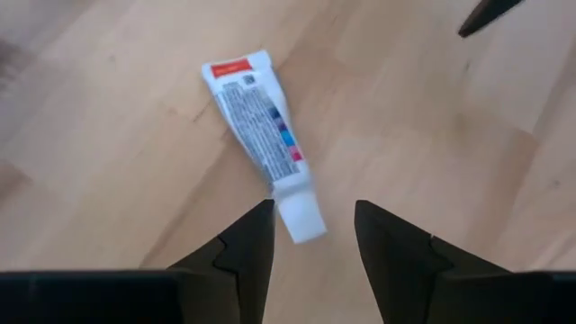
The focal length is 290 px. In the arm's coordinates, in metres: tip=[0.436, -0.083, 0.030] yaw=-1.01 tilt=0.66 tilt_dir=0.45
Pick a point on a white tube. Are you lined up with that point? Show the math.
White tube: pixel (240, 79)
Where the gripper would land if lowered straight down: (311, 219)
Gap right in the image ≈ -0.034 m
Gap up in the image ≈ 0.071 m
Image right, in the arm's axes = (cos(yaw), sin(yaw)) = (cos(-1.01), sin(-1.01)) = (0.532, -0.847)
Image up, in the arm's axes = (-sin(yaw), cos(yaw)) = (0.847, 0.532)
Move = gap right · image right + gap up · image up = -0.034 · (0.532, -0.847) + 0.071 · (0.847, 0.532) = (0.042, 0.067) m
New position = tip + move = (0.436, -0.083) + (0.042, 0.067) = (0.478, -0.016) m
Distance to move = √(0.042² + 0.067²) = 0.079 m
Lined up (within 0.02 m)? 0.079 ≥ 0.02, so no
